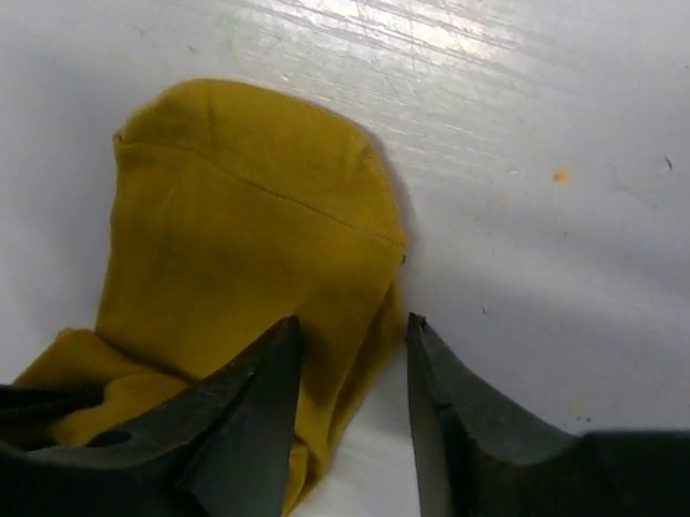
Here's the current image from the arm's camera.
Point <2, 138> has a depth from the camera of eighteen centimetres.
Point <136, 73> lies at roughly sixteen centimetres from the camera.
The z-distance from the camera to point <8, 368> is twenty-one centimetres.
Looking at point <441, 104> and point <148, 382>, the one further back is point <148, 382>.
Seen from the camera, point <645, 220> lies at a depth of twelve centimetres.
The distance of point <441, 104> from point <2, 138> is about fourteen centimetres.
